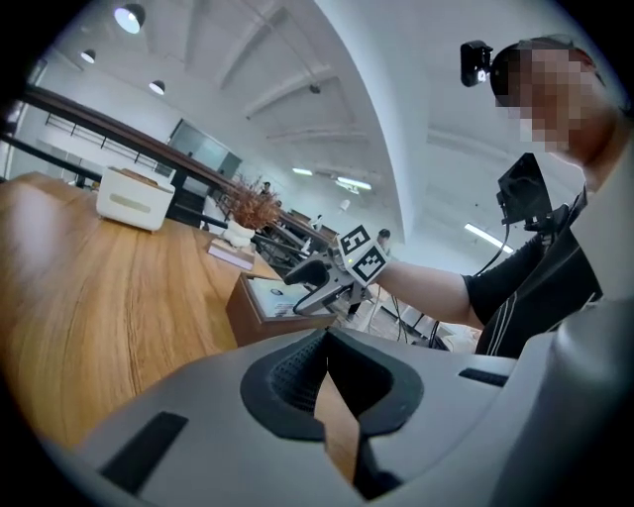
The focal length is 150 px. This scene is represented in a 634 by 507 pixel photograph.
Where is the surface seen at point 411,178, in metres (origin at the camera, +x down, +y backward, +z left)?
(-1.372, -2.295, -1.598)

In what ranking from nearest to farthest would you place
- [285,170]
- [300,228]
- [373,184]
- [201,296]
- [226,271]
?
[201,296] → [226,271] → [300,228] → [373,184] → [285,170]

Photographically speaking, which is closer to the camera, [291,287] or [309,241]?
[291,287]

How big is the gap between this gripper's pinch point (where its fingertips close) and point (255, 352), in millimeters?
61

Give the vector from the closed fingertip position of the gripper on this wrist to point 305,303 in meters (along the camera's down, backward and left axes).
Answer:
(0.031, -0.143, 0.037)

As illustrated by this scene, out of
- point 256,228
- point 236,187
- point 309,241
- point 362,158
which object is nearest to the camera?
point 236,187

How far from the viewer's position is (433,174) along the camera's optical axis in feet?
8.955

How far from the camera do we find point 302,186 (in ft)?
19.948

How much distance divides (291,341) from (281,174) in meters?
6.993

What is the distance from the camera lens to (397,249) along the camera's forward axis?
452.6cm

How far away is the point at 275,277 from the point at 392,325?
158.48 inches

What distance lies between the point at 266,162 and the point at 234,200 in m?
6.629

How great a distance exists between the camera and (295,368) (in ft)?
0.226

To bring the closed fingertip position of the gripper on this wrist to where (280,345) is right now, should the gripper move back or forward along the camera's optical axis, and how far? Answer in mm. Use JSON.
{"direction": "back", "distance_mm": 34}

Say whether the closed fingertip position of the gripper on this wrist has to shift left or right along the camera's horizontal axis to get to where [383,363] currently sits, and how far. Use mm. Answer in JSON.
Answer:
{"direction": "right", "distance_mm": 21}

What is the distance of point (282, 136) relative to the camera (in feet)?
14.535

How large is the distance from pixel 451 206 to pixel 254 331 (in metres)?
4.859

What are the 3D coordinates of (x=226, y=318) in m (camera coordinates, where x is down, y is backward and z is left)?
(0.130, -0.261, 0.196)

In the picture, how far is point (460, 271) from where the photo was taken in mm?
3386

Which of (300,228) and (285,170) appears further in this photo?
(285,170)

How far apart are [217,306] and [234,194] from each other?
38.7 centimetres

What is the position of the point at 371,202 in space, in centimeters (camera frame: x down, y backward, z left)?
(-187.9, -505.9, -176.6)

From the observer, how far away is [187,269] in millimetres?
297

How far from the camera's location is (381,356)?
2.57 inches

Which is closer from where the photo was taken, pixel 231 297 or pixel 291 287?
pixel 231 297

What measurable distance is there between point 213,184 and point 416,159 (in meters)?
2.939

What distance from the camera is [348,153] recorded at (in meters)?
3.867
